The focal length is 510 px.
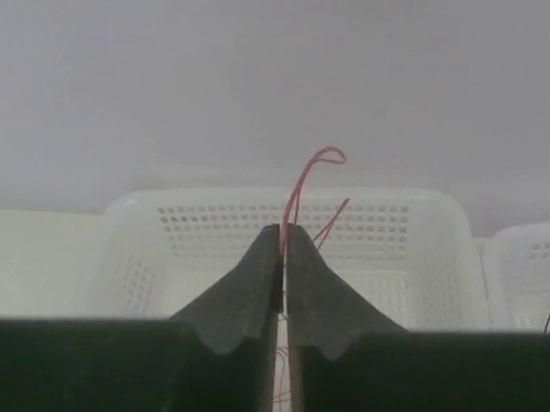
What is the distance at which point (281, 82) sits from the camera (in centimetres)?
39.9

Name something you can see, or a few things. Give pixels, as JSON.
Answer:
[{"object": "red cable", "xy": [302, 178]}]

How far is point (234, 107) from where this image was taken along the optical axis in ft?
1.42

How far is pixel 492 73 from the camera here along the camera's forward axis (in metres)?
0.36

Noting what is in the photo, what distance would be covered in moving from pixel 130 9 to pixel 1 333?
0.37 m

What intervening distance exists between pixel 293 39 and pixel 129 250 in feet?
0.92

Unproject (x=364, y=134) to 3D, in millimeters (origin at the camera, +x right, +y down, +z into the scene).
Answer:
(79, -63, 435)

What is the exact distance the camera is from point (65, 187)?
600 mm

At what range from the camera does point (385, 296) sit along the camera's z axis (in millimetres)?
532

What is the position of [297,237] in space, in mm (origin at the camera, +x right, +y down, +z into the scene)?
(6, 8, 131)

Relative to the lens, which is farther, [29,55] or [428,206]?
[428,206]

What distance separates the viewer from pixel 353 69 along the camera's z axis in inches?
14.78

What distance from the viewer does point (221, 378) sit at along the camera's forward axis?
0.04 metres

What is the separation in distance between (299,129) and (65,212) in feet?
1.22

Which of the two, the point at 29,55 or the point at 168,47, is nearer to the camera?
the point at 168,47

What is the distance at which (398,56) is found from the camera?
35.8 centimetres

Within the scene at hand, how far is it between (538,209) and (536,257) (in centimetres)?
5.8
